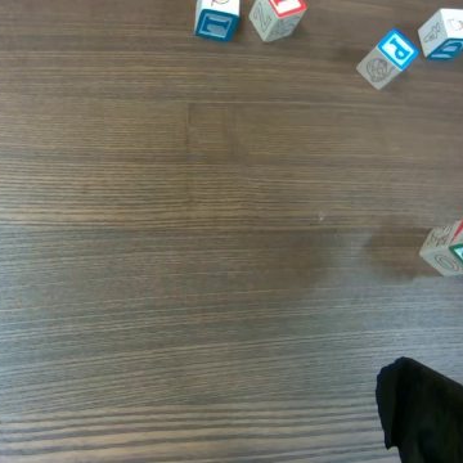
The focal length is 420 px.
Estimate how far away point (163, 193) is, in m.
0.306
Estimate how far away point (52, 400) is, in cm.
25.9
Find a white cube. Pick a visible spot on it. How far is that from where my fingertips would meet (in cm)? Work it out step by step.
Where the fingertips would meet: at (183, 380), depth ≈ 9.5 cm
White cube: at (284, 18), depth ≈ 33.3 cm
Forward = object depth − fingertip depth = 33.3 − 9.5 = 23.8 cm
Right of the fingertips ≈ 7.9 cm
Down from the fingertips ≈ -20.5 cm
Total distance = √(forward² + right² + down²) = √(23.8² + 7.9² + (-20.5)²) = 32.4 cm
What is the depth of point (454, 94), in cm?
38.4
